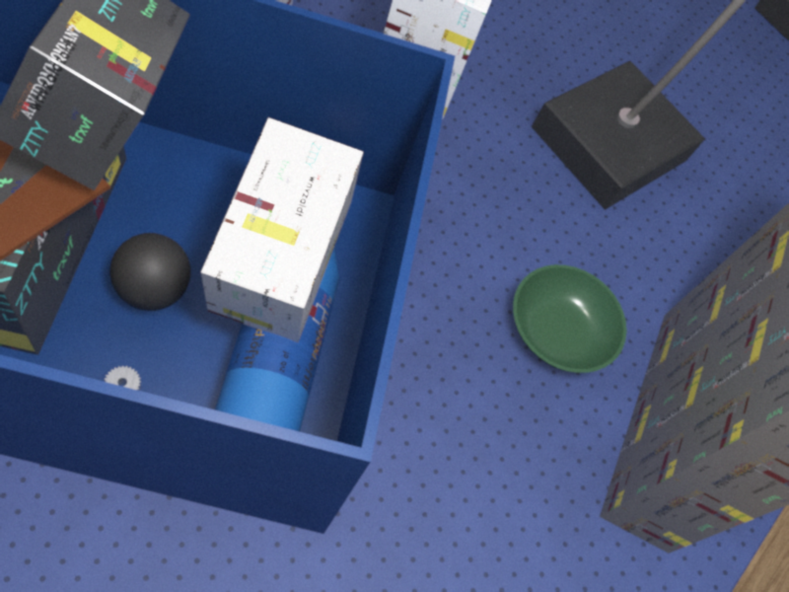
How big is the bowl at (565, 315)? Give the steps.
Physical span ≈ 9.7 cm
Endpoints: (526, 276), (612, 362)
Span in the image = sqrt((612 - 526)^2 + (362 - 276)^2) = 122 px
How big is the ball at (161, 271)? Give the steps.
Physical span ≈ 5.5 cm
Endpoints: (109, 271), (190, 271)
Span in the image = 190 - 109 = 81 px
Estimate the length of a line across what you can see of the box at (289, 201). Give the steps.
Physical span ≈ 13.3 cm
Endpoints: (244, 322), (314, 135)
Span in the image = sqrt((314 - 244)^2 + (322 - 135)^2) = 200 px
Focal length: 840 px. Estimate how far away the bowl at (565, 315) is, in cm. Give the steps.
Depth = focal length * physical span / span in the image = 840 * 9.7 / 122 = 66.8 cm
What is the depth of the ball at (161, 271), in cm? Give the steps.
Depth = focal length * physical span / span in the image = 840 * 5.5 / 81 = 57.0 cm
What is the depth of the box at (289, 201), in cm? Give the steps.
Depth = focal length * physical span / span in the image = 840 * 13.3 / 200 = 55.9 cm
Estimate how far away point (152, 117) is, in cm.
69.7
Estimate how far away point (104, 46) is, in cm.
50.2
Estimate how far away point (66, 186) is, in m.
0.550
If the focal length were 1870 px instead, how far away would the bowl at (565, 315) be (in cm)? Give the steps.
Depth = focal length * physical span / span in the image = 1870 * 9.7 / 122 = 148.7 cm
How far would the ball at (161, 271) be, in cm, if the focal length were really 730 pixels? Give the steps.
Depth = focal length * physical span / span in the image = 730 * 5.5 / 81 = 49.6 cm
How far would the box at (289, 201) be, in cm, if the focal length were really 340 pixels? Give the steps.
Depth = focal length * physical span / span in the image = 340 * 13.3 / 200 = 22.6 cm
